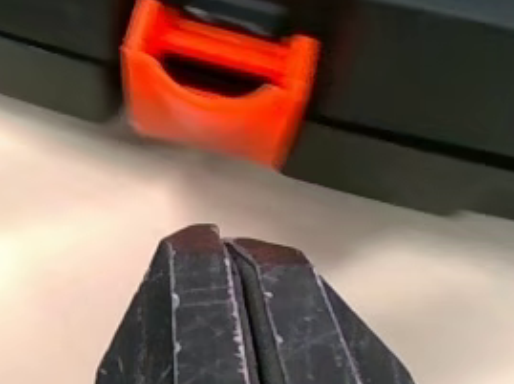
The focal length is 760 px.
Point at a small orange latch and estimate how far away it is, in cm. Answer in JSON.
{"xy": [207, 85], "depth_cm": 12.8}
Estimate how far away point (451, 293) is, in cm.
13.8
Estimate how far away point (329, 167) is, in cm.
14.4
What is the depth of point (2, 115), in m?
0.166
